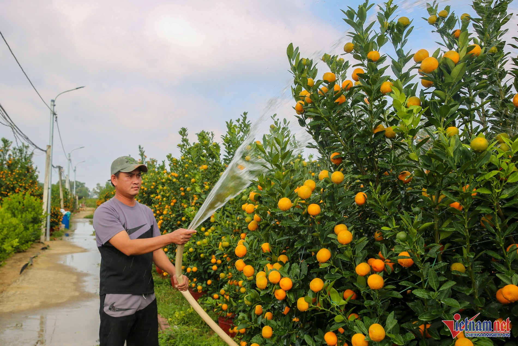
the gray t-shirt seen at (115, 259) z distance from camera (centimeters) ... 262
the camouflage cap seen at (126, 165) depth (from camera) (centimeters) ... 276
z offset the point at (125, 264) from the point at (455, 157) (centimeters) ... 115
